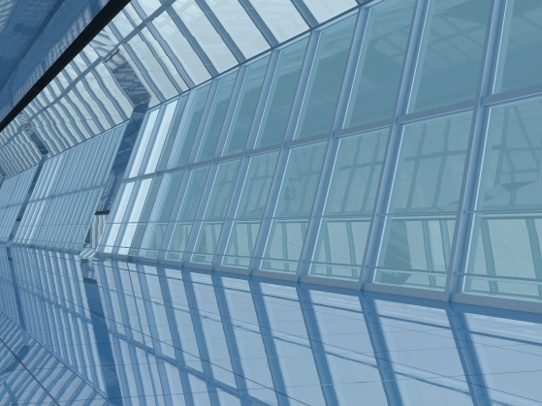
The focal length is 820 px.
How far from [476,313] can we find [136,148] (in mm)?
16039

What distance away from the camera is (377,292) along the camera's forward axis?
11.4 metres

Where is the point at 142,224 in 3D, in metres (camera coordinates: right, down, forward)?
(-6.01, 0.89, 40.77)

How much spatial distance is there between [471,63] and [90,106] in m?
26.5

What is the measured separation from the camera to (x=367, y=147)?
126 ft

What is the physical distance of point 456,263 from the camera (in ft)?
32.9

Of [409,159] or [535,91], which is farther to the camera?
[409,159]

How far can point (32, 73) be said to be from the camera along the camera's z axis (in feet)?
53.3

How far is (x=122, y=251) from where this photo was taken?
23.2 meters

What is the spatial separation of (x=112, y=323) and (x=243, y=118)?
101ft

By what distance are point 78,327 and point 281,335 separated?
1.61m

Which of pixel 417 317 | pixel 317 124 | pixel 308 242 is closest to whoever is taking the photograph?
pixel 417 317

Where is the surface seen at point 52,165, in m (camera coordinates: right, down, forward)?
(-10.53, -1.76, 41.27)

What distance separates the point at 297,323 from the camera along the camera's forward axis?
7.53 metres

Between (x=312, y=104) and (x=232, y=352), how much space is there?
108 ft

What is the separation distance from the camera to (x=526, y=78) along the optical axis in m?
45.8

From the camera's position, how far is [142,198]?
2344cm

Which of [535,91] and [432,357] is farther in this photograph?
[535,91]

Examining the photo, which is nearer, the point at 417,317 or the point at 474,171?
the point at 417,317

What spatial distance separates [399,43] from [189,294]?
33120 mm

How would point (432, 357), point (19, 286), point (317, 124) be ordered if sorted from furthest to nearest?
point (317, 124)
point (19, 286)
point (432, 357)

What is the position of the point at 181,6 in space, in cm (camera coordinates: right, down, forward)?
(-128, -270, 1161)

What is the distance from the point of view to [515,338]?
6.58 metres
